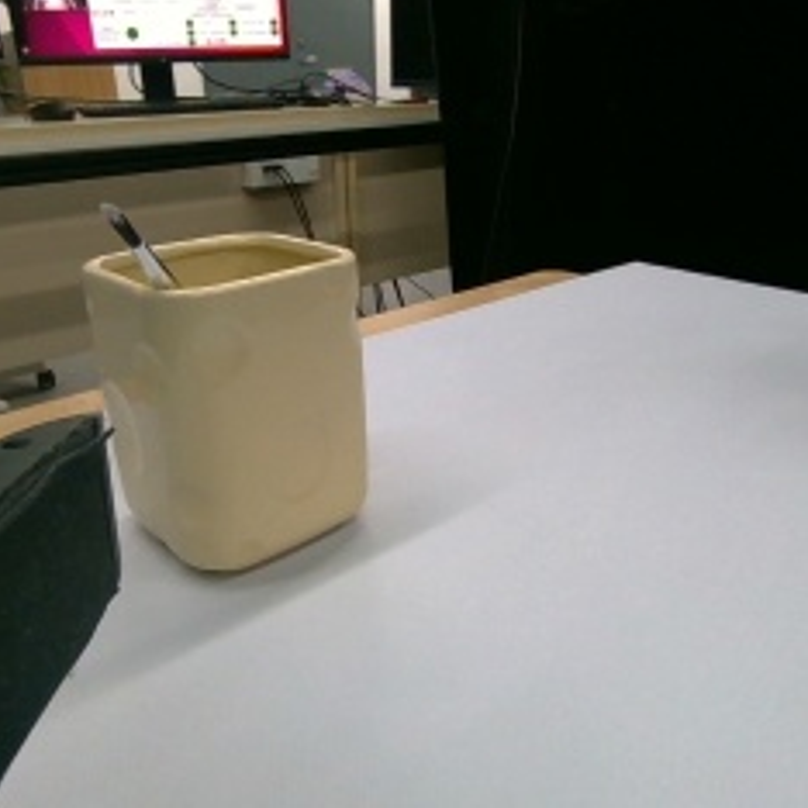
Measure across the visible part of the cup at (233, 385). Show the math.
True size ≈ 13.4 cm
Edges: (214, 236), (257, 565)
Size in pixels = √((257 - 214)² + (565 - 236)²) = 332 px
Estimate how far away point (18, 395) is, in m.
1.993
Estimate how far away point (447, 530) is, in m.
0.303
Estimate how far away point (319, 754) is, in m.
0.202
